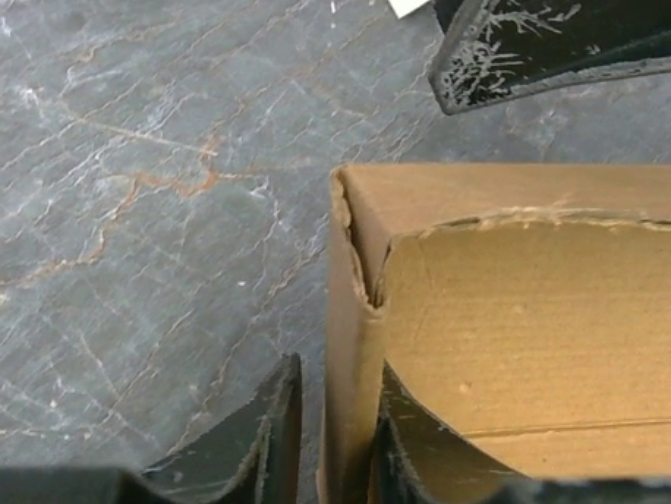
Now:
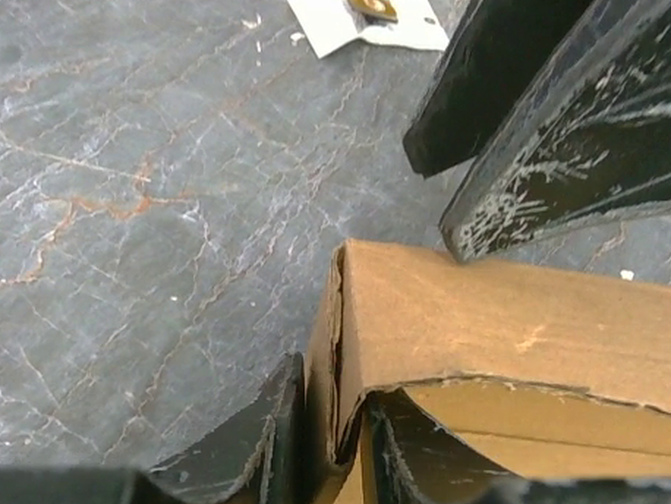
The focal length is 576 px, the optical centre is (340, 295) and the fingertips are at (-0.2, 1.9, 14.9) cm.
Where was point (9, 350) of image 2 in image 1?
[69, 337]
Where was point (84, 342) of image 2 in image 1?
[146, 329]
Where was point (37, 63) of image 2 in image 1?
[101, 30]
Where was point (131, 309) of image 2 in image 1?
[195, 295]
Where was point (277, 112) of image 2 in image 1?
[353, 78]
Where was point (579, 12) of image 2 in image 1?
out of view
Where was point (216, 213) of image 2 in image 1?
[286, 189]
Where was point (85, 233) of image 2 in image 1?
[149, 211]
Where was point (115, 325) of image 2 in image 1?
[178, 312]
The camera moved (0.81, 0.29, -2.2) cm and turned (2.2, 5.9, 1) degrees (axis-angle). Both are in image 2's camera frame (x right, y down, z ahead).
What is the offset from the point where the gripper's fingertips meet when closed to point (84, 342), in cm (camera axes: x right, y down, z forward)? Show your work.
Same point in image 1: (146, 329)
Lens distortion: small
Without the rotation = (146, 329) rotated by (-2.2, -5.9, -1) degrees = (77, 357)
Disparity in y = 357 - 342 = 15 px
Pixels from centre = 357 - 295 = 62 px
Depth = (focal length · move down - pixels from centre · move ahead) / disparity = (576 · 0.29 - 62 · (-2.2)) / 15 = (167.04 - (-136.4)) / 15 = 303.44 / 15 = 20.2 cm
Right of the camera = (x - centre x) · depth / focal length = (84 - 340) · 20.2 / 576 = -9.0 cm
Down from the camera = (y - centre y) · depth / focal length = (342 - 295) · 20.2 / 576 = 1.6 cm
From the fingertips = (right, down, depth) - fingertips = (-9.0, 1.6, 20.2) - (-0.2, 1.9, 14.9) = (-8.8, -0.3, 5.3) cm
If I closed now, would that point be between the fingertips? no
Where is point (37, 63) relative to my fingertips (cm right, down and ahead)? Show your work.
Same point in image 1: (101, 30)
Lens distortion: small
Without the rotation = (101, 30) rotated by (-2.2, -5.9, -1) degrees = (28, 49)
Disparity in y = 49 - 63 = -14 px
Pixels from centre = 49 - 295 = -246 px
Depth = (focal length · move down - pixels from centre · move ahead) / disparity = (576 · 0.29 - (-246) · (-2.2)) / (-14) = (167.04 - 541.2) / (-14) = -374.16 / (-14) = 26.7 cm
Right of the camera ≈ -14.2 cm
Down from the camera ≈ -10.9 cm
From the fingertips = (right, down, depth) - fingertips = (-14.2, -10.9, 26.7) - (-0.2, 1.9, 14.9) = (-14.0, -12.8, 11.8) cm
If I closed now, would that point be between the fingertips? no
